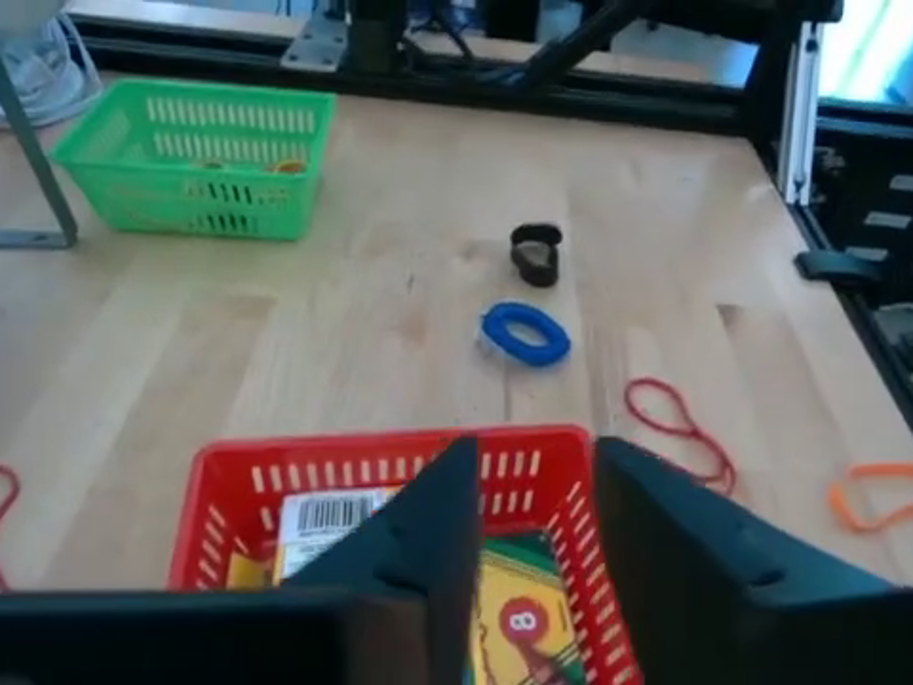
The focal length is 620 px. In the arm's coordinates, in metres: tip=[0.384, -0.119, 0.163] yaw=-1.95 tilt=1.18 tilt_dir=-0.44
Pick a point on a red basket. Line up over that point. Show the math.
Red basket: at (252, 469)
Where the gripper would land: below the image
Gap right in the image ≈ -0.084 m
Gap up in the image ≈ 0.073 m
Image right, in the arm's axes = (cos(yaw), sin(yaw)) = (cos(-1.95), sin(-1.95)) = (-0.370, -0.929)
Image up, in the arm's axes = (-sin(yaw), cos(yaw)) = (0.929, -0.370)
Move = gap right × image right + gap up × image up = -0.084 × (-0.370, -0.929) + 0.073 × (0.929, -0.370) = (0.099, 0.051) m
New position = tip + move = (0.384, -0.119) + (0.099, 0.051) = (0.483, -0.068) m
Length of the move = √(0.099² + 0.051²) = 0.111 m
Already lined up (within 0.02 m)? 0.111 ≥ 0.02, so no
